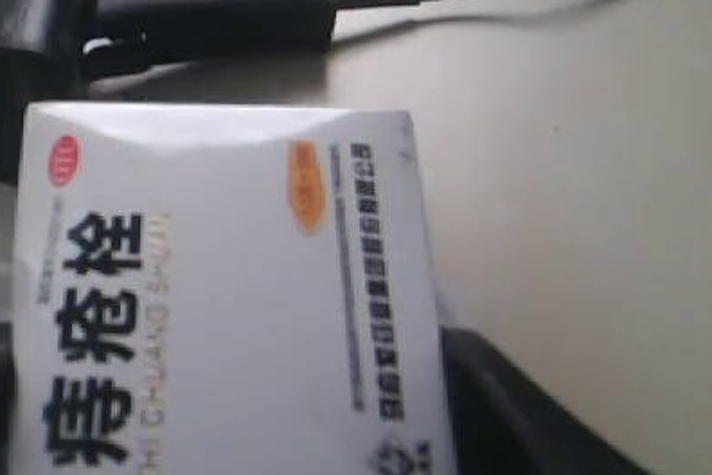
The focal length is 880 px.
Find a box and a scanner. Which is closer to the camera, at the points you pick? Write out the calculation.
Box: at (223, 358), depth ~ 10.0 cm
Scanner: at (142, 15), depth ~ 36.7 cm
Comparison: 10.0 < 36.7
Closer: box
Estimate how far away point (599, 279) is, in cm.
31.1
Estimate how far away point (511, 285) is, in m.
0.31
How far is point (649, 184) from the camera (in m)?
0.34
